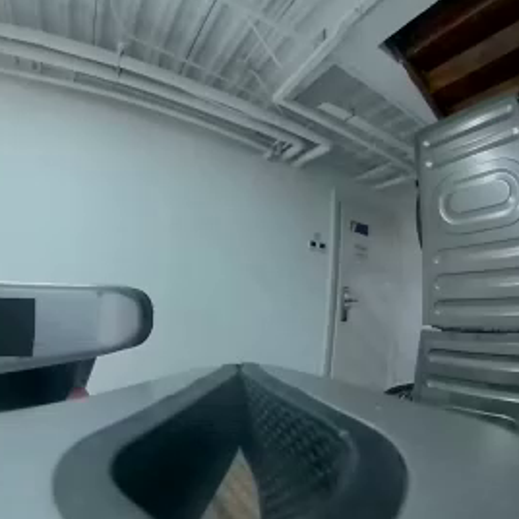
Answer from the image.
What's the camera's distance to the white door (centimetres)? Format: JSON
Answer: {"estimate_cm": 267.9}
